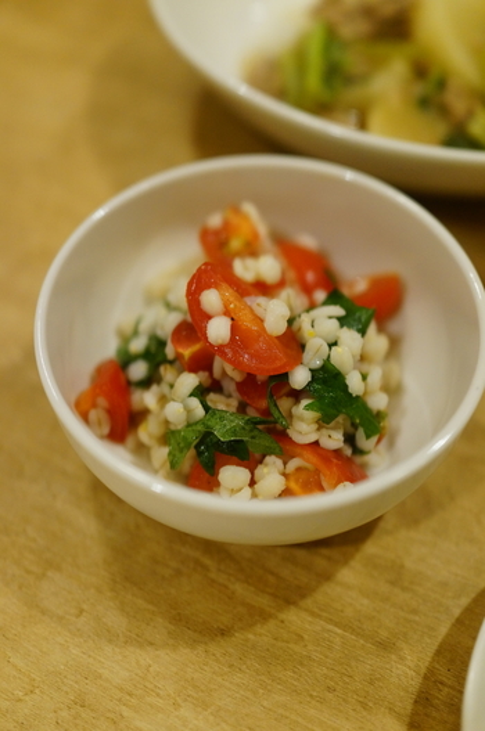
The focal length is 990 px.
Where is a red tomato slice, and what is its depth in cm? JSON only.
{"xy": [243, 328], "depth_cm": 23.7}
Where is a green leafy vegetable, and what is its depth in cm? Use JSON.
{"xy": [221, 438], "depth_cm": 23.2}
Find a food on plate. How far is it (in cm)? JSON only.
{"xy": [252, 368], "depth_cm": 23.4}
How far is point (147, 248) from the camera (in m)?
0.294
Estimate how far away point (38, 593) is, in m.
0.243
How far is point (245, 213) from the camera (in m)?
0.283
